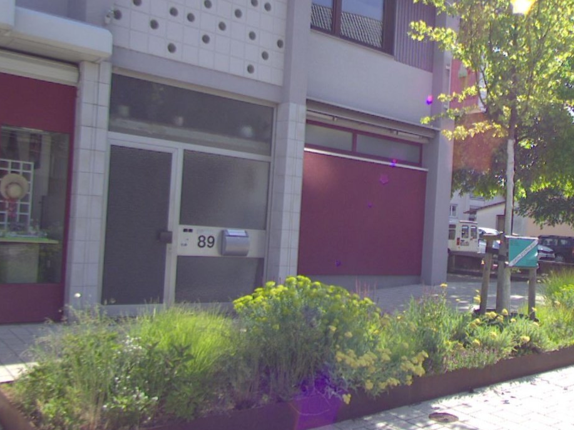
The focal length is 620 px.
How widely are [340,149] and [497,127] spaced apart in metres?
6.01

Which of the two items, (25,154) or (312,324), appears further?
(312,324)

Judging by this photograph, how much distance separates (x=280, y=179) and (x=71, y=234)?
10.9ft

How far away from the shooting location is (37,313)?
22.6 feet

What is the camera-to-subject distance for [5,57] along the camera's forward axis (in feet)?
22.3

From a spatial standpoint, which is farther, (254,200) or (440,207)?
(440,207)

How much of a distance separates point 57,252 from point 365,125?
5425mm

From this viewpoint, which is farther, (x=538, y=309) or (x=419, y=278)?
(x=419, y=278)

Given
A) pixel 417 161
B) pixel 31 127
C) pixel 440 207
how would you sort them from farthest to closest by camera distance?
pixel 440 207
pixel 417 161
pixel 31 127

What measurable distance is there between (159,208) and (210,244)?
771mm

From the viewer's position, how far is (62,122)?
7.30 metres

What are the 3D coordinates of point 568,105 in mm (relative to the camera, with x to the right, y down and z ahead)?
(6895, -2599, 14636)

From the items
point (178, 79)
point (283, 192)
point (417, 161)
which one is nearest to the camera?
point (178, 79)

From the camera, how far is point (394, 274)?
36.2ft

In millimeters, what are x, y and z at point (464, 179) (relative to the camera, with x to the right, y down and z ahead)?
(4802, -926, 16400)

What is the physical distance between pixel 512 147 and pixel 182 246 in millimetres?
9937

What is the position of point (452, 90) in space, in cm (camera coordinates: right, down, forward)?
(163, -118, 600)

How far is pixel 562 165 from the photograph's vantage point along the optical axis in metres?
13.6

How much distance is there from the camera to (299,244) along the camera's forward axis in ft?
32.1

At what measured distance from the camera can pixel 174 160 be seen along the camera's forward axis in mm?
8198

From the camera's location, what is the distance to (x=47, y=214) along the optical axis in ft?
22.8

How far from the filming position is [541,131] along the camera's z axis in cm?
1462

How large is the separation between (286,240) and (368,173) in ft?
6.60
